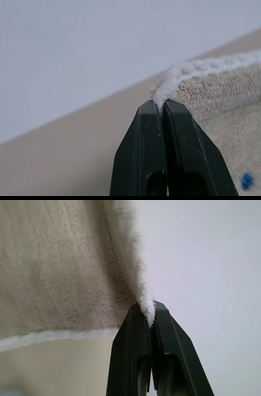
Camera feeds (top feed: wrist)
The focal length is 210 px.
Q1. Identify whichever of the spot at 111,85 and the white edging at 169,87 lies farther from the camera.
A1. The spot at 111,85

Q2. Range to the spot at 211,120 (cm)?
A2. 11.4cm

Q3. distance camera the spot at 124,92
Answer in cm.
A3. 51.1cm

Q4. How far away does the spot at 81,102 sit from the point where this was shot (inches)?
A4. 18.8in

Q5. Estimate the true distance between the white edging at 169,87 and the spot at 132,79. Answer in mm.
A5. 429mm

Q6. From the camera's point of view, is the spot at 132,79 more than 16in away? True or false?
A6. True

